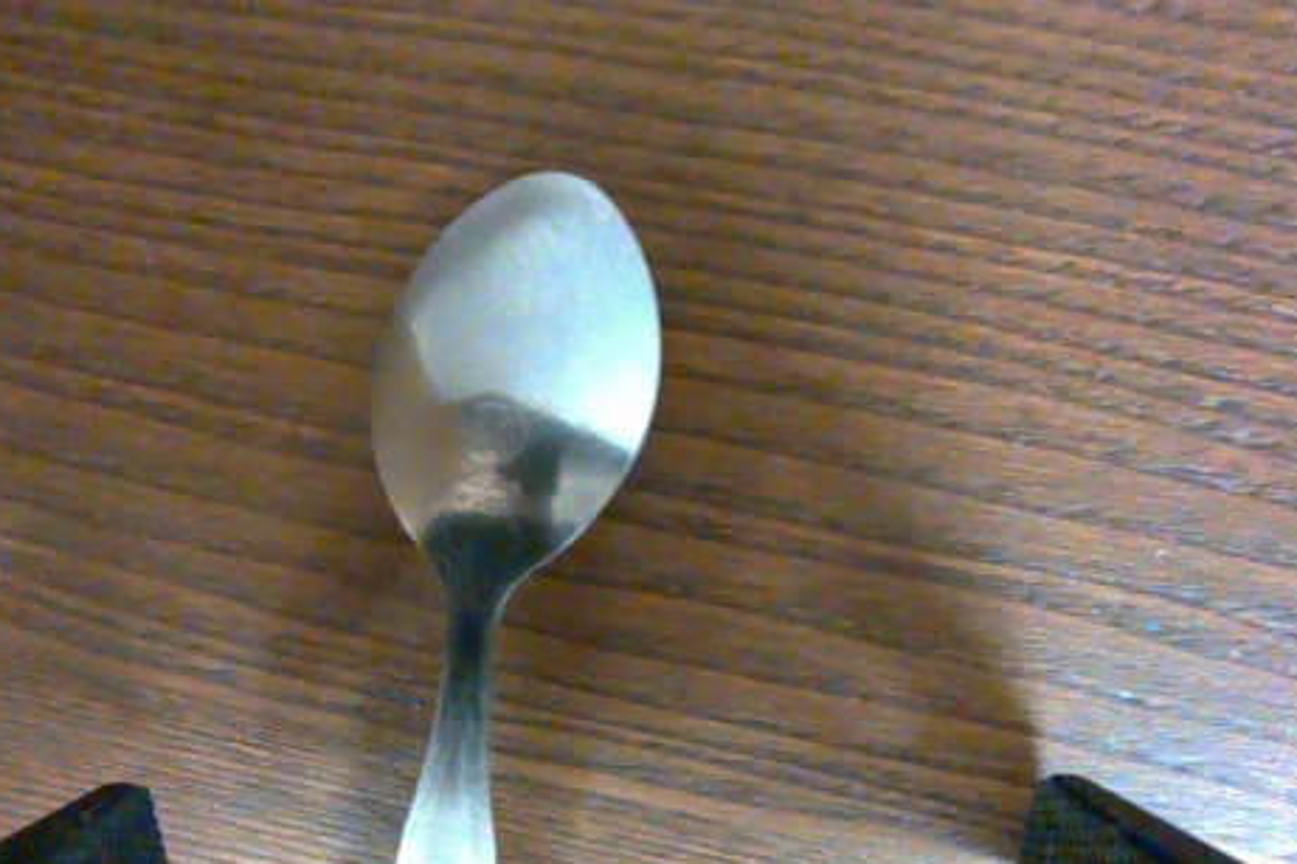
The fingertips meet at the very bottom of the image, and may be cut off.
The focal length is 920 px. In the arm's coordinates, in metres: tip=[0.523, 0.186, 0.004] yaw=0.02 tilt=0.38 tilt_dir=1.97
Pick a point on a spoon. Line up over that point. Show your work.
Spoon: pixel (519, 353)
Going straight down, the gripper lands at: (604, 793)
Offset right in the image ~ -0.007 m
Offset up in the image ~ 0.049 m
Image right, in the arm's axes = (cos(yaw), sin(yaw)) = (cos(0.02), sin(0.02)) = (1.000, 0.020)
Image up, in the arm's axes = (-sin(yaw), cos(yaw)) = (-0.020, 1.000)
Move = offset right * image right + offset up * image up = -0.007 * (1.000, 0.020) + 0.049 * (-0.020, 1.000) = (-0.008, 0.049) m
Goal = tip + move = (0.523, 0.186) + (-0.008, 0.049) = (0.515, 0.235) m
Length of the move = sqrt((-0.008)**2 + 0.049**2) = 0.050 m
Lined up before moving (within 0.02 m)? 0.050 >= 0.02, so no
